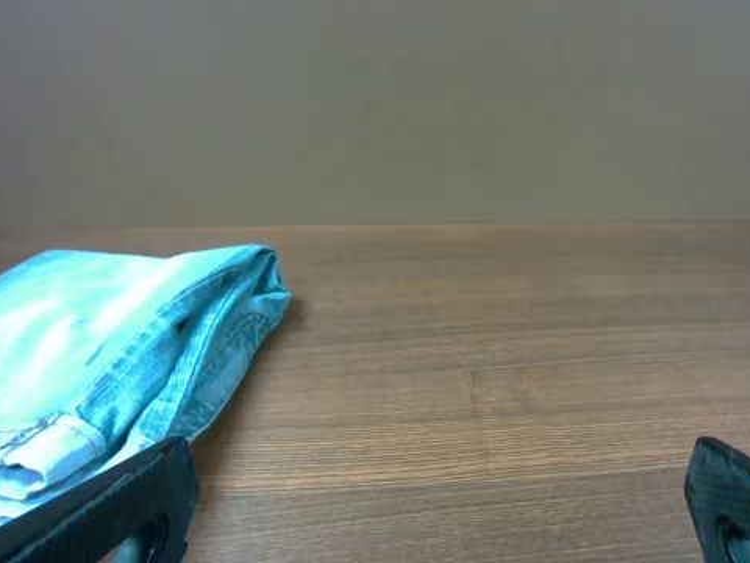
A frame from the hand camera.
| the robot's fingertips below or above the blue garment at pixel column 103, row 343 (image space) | below |
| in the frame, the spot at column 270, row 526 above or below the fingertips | below |
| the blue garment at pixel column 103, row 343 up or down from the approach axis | down |
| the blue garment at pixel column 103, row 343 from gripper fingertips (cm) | 31.5 |
